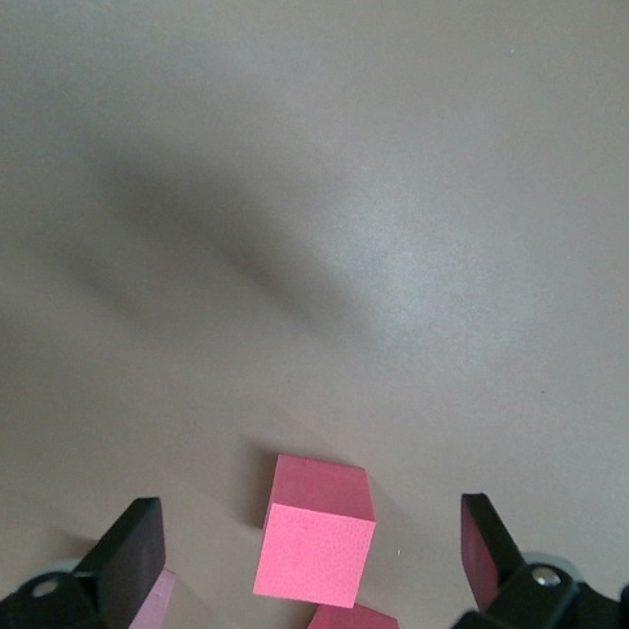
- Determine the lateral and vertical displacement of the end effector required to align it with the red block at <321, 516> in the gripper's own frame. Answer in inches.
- It's 0.1 in to the left and 2.6 in down.
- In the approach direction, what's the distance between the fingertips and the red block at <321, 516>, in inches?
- It's 4.4 in.
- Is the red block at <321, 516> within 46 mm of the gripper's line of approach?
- No.
